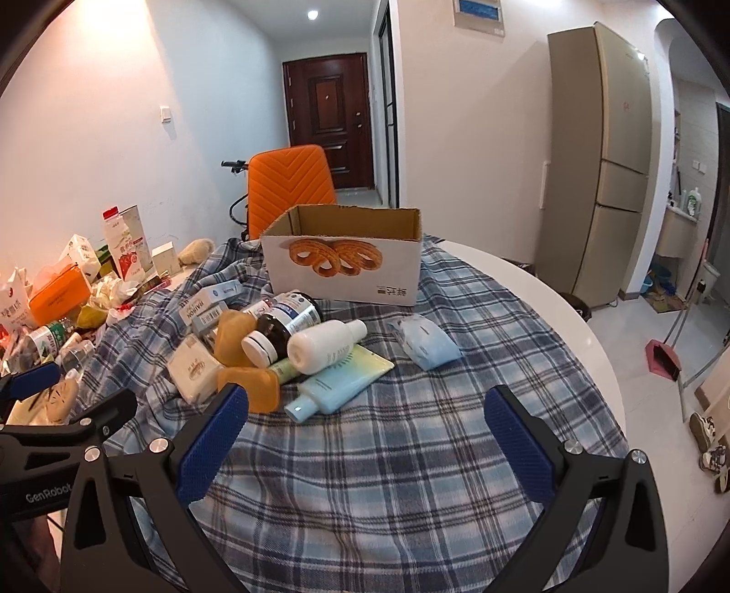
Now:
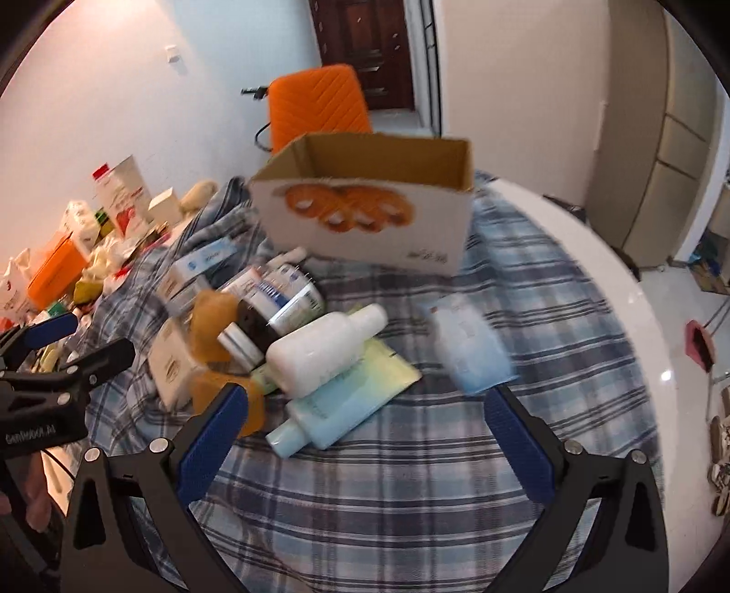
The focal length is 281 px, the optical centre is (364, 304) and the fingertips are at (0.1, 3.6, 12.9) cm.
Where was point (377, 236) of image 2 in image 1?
[356, 277]
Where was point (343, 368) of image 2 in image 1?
[340, 358]
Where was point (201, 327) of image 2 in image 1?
[227, 334]
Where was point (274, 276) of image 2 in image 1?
[286, 300]
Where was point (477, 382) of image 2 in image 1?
[436, 360]
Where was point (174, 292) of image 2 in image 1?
[199, 311]
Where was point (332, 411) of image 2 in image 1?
[335, 386]
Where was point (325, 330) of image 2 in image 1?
[328, 328]
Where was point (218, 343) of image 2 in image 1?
[241, 346]
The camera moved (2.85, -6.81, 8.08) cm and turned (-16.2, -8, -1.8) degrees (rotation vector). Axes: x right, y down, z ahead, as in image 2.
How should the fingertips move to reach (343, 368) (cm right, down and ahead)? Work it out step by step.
In image 1: (340, 358)
Lens distortion: small
With the camera's turn undone = (340, 358) rotated by (16.2, 8, 1.8) degrees = (379, 278)
Shift in y = 278 - 368 = -90 px
Pixels from centre = 278 - 304 = -26 px
Depth = (focal length * move down - pixels from centre * move ahead) / shift = (281 * (-6.81) - (-26) * 8.08) / (-90) = (-1913.61 - (-210.08)) / (-90) = -1703.53 / (-90) = 18.9 cm
Right of the camera = (x - centre x) * depth / focal length = (343 - 364) * 18.9 / 281 = -1.4 cm
Down from the camera = (y - centre y) * depth / focal length = (368 - 304) * 18.9 / 281 = 4.3 cm
From the fingertips = (right, down, depth) - fingertips = (-1.4, 4.3, 18.9) - (0.1, 3.6, 12.9) = (-1.5, 0.7, 6.0) cm
Would closing now pinch that exact spot? no
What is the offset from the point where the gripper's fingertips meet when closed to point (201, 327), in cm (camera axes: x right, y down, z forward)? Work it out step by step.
In image 1: (227, 334)
Lens distortion: significant, but it mostly cancels in the depth
With the camera's turn undone = (227, 334) rotated by (16.2, 8, 1.8) degrees = (272, 251)
Shift in y = 251 - 327 = -76 px
Pixels from centre = 251 - 304 = -53 px
Depth = (focal length * move down - pixels from centre * move ahead) / shift = (281 * (-6.81) - (-53) * 8.08) / (-76) = (-1913.61 - (-428.24)) / (-76) = -1485.37 / (-76) = 19.5 cm
Right of the camera: about -12.9 cm
Down from the camera: about 1.8 cm
From the fingertips = (right, down, depth) - fingertips = (-12.9, 1.8, 19.5) - (0.1, 3.6, 12.9) = (-13.0, -1.8, 6.6) cm
Would closing now pinch that exact spot? no
